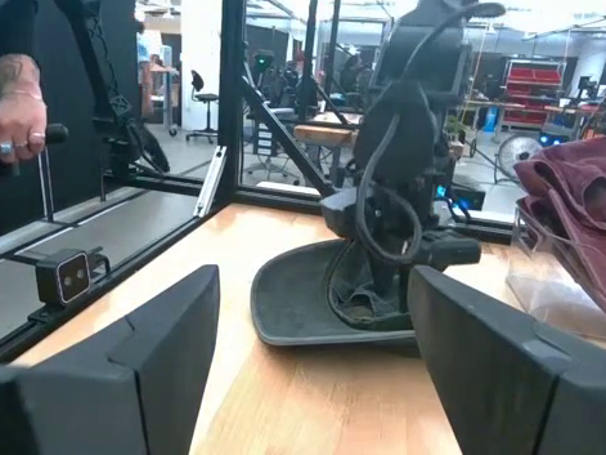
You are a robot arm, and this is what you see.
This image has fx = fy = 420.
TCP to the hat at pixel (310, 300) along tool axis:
11.3 inches
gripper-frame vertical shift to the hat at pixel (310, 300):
down by 6.9 inches
